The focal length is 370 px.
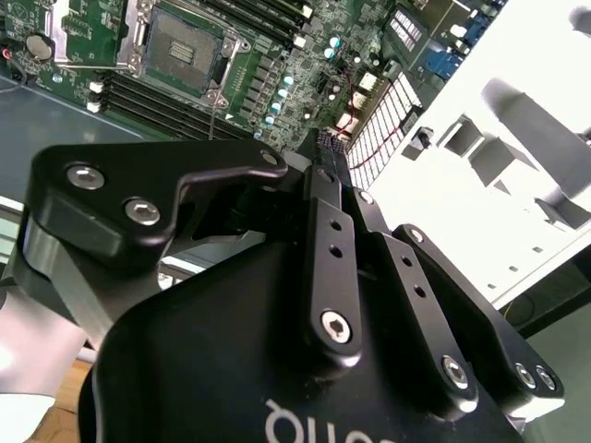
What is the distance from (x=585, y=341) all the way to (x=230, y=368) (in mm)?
2099

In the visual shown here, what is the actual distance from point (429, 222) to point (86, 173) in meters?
0.420

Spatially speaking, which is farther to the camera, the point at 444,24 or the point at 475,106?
the point at 475,106

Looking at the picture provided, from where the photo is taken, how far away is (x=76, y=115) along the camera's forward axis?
33.7cm

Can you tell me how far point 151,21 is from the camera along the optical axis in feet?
0.971

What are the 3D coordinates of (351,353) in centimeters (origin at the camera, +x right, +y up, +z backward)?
(1.0, -2.4, -6.6)

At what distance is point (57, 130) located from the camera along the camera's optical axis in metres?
0.311

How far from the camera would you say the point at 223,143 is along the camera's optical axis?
112 millimetres

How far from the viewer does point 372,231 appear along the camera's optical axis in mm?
116

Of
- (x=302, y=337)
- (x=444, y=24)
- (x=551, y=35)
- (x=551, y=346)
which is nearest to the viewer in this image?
(x=302, y=337)

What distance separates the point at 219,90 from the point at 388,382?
0.306 meters

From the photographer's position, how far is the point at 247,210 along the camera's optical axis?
0.114 metres

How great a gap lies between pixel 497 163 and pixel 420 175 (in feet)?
0.248

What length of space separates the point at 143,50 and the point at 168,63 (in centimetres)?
2.2

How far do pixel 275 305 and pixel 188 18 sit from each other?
29.4 centimetres

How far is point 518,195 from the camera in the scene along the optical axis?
15.94 inches

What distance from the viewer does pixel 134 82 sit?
32.9cm

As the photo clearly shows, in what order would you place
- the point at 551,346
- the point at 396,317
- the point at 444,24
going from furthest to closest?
the point at 551,346 → the point at 444,24 → the point at 396,317

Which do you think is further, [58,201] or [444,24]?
[444,24]

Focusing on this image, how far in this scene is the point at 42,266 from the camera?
79 millimetres

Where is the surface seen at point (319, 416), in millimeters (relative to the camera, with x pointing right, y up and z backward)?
(4, -33, -62)

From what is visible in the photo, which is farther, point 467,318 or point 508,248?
point 508,248

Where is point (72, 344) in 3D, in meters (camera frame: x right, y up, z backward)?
(-0.248, -0.140, -0.407)
